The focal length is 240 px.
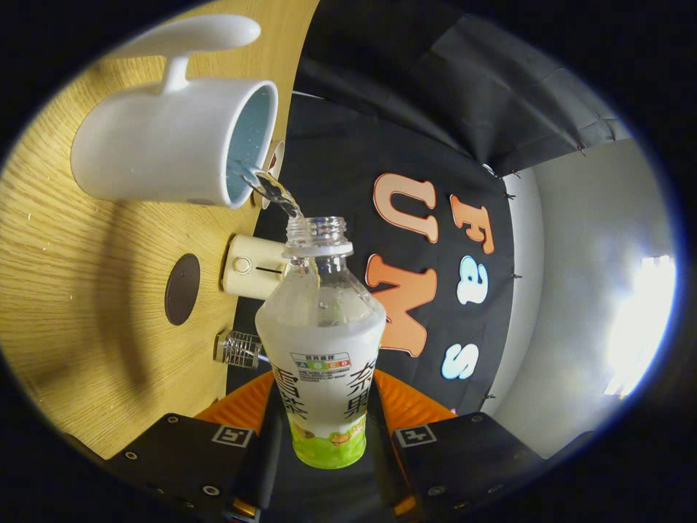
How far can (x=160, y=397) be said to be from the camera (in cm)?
15.4

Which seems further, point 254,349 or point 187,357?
point 254,349

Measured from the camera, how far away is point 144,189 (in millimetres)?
66

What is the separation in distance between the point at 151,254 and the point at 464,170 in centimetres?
139.2

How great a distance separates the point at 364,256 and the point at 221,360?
0.554 m

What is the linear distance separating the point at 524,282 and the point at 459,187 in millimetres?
973

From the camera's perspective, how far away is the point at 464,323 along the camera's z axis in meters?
0.915

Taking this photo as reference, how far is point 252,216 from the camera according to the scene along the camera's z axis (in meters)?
0.549

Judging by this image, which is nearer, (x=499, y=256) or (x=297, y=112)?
(x=297, y=112)

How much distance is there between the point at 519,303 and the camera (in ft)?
4.240

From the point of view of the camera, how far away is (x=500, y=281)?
1.097 m

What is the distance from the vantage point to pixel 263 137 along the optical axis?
0.114 metres

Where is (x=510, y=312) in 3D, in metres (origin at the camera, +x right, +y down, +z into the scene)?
(0.955, 0.324, 1.124)

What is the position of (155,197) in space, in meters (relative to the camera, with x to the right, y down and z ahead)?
(-0.081, -0.033, 0.073)

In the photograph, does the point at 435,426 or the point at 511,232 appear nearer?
the point at 435,426

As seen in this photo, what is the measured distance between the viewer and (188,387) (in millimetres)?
247

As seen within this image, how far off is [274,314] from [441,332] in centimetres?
91.3

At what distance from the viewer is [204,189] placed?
0.071 m

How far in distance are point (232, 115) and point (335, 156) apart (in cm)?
86.5

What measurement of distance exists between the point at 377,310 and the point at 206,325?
35.4cm

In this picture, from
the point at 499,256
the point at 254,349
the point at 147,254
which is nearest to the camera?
the point at 147,254

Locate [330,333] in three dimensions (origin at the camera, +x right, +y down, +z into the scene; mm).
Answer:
(-6, 29, 81)

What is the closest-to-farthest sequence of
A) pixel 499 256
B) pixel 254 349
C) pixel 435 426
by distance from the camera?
pixel 435 426
pixel 254 349
pixel 499 256
